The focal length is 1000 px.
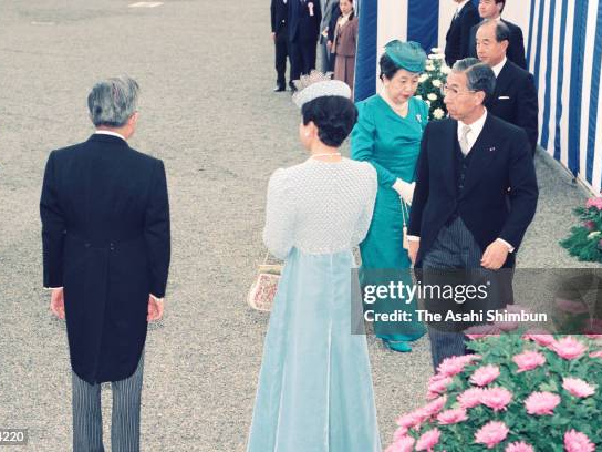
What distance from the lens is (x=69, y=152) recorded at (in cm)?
445

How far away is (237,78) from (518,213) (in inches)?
484

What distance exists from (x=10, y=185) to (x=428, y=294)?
611 cm

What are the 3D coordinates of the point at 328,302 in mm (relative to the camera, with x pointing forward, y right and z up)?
(4666, 126, -358)

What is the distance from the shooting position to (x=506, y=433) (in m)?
2.90

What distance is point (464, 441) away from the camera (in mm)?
2990

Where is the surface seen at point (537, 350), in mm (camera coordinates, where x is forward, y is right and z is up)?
(3174, 746, -393)

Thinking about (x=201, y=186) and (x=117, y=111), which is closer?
(x=117, y=111)

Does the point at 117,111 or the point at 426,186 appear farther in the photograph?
the point at 426,186

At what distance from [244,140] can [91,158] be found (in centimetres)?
822

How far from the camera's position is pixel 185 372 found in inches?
252

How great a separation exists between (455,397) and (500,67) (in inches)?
193

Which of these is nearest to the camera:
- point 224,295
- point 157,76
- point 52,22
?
point 224,295

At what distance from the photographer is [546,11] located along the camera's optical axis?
11.7 meters

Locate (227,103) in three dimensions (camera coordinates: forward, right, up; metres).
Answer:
(14.90, -1.09, 1.82)

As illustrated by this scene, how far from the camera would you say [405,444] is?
309 centimetres

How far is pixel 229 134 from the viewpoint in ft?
42.3

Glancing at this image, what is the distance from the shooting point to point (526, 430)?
2939mm

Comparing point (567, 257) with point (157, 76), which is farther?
point (157, 76)

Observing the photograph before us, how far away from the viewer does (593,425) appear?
9.61ft

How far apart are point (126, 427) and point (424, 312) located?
8.16 ft

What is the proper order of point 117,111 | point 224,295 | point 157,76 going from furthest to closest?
point 157,76
point 224,295
point 117,111

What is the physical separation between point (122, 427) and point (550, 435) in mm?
2444
